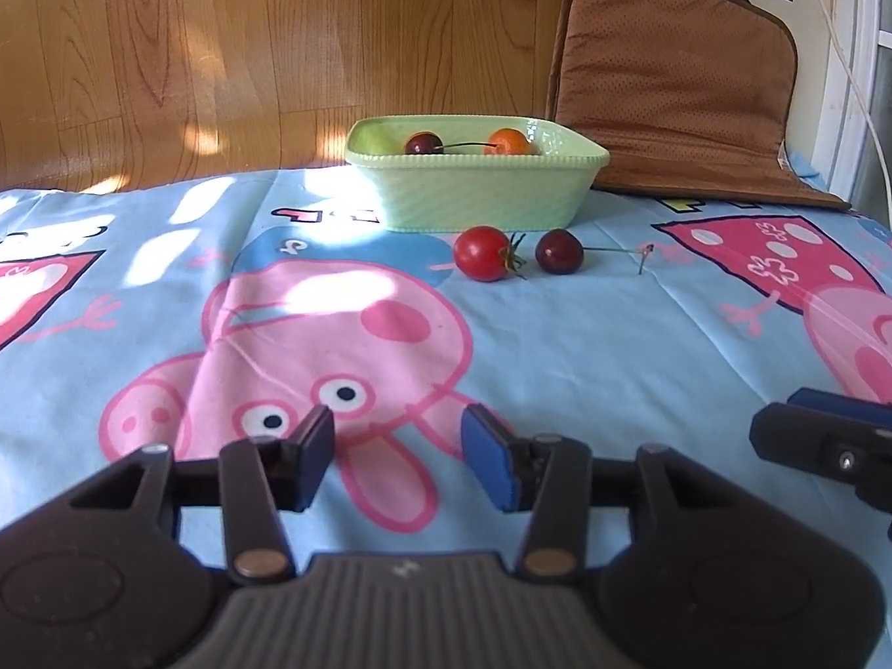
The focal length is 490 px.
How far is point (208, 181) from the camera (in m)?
0.419
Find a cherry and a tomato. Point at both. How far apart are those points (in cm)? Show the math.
Cherry: pixel (559, 250), depth ≈ 25.4 cm
Tomato: pixel (486, 256), depth ≈ 24.3 cm
Offset across the image ≈ 4.3 cm
Depth offset = 25.4 - 24.3 = 1.1 cm
Total distance = √(offset across the image² + depth offset²) = √(4.3² + 1.1²) = 4.4 cm
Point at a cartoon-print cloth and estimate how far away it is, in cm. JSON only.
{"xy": [60, 333], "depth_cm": 21.9}
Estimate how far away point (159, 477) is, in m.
0.080
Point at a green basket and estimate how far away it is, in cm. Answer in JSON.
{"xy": [464, 188], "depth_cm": 28.7}
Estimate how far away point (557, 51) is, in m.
0.443
